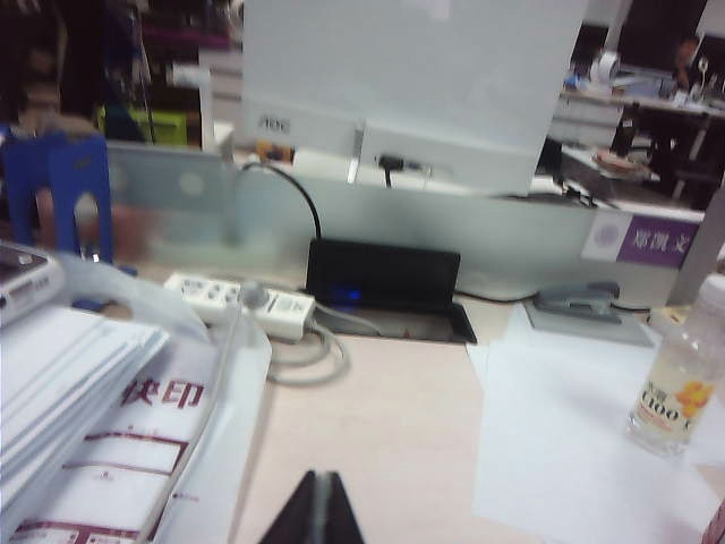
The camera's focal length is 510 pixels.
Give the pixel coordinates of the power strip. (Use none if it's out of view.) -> (237, 299)
